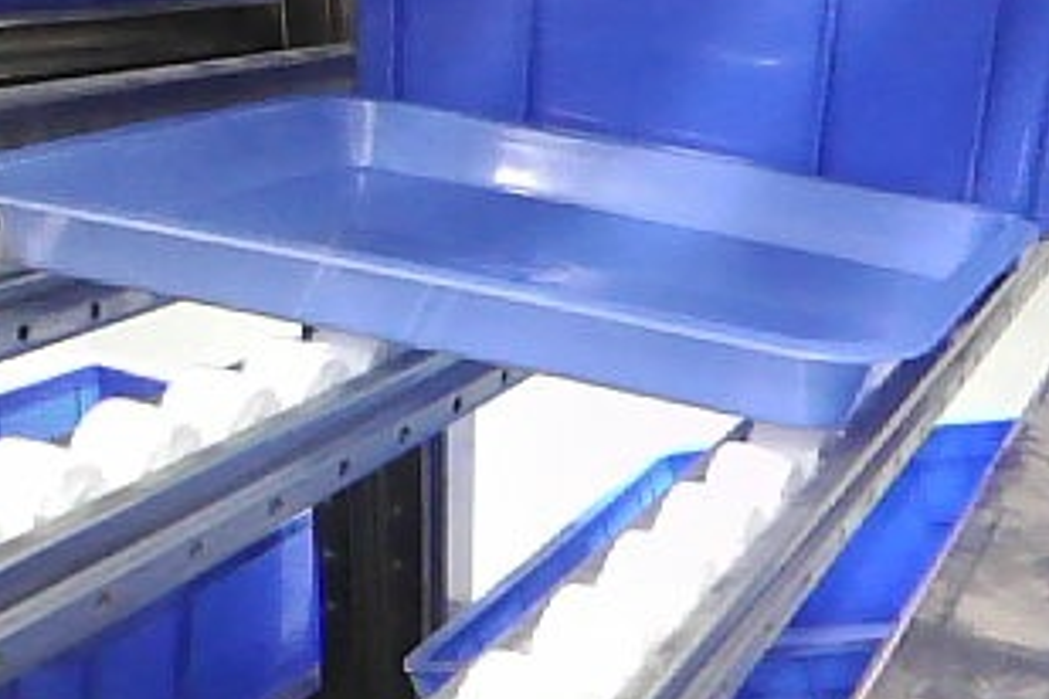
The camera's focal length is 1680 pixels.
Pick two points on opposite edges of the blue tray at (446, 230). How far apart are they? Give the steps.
Physical size ≈ 31.1 cm
Edges: (24, 148), (950, 329)
Apparent size = √((950 - 24)² + (329 - 148)²) = 944 px
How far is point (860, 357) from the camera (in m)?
0.455
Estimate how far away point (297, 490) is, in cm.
48.8
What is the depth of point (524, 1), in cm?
77.6
